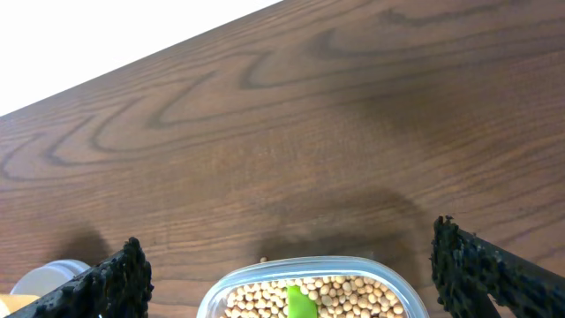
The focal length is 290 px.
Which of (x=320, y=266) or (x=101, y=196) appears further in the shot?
(x=101, y=196)

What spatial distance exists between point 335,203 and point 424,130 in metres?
0.104

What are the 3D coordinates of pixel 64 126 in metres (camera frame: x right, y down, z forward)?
(-0.327, -0.046, 0.431)

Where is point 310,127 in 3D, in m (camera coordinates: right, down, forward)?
(0.032, -0.031, 0.296)

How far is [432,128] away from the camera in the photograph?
10.13 inches

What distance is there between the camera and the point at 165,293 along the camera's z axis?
1.010 ft

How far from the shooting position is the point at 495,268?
6.7 centimetres

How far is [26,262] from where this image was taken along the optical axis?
15.37 inches

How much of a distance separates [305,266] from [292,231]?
0.079 m

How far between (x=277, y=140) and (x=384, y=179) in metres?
0.114

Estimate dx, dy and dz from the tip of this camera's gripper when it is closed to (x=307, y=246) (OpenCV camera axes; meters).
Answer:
(0.026, 0.048, 0.174)

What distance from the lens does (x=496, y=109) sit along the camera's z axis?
0.243 m

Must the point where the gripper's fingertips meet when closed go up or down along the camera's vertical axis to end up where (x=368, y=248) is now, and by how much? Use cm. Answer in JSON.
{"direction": "down", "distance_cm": 4.5}

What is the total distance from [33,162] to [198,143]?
0.301 metres

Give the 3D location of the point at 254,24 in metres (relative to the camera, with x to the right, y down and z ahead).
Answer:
(-0.031, -0.165, 0.353)

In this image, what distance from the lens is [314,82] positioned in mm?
307

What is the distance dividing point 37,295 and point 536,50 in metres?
0.549

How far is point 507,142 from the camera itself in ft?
0.771

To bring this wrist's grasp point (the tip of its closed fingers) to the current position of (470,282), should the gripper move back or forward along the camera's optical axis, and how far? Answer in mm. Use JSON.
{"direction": "back", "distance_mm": 25}

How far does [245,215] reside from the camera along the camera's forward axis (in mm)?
297

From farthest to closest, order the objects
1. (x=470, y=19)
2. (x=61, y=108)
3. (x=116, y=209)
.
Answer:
(x=61, y=108) > (x=116, y=209) > (x=470, y=19)

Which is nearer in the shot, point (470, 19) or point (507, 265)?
point (507, 265)

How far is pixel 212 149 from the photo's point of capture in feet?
1.084

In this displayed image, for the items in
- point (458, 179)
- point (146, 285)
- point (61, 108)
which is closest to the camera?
point (146, 285)

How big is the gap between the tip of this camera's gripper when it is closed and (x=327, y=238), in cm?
18.0

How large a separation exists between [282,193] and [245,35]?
20.3 centimetres

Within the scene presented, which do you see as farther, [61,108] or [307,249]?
[61,108]
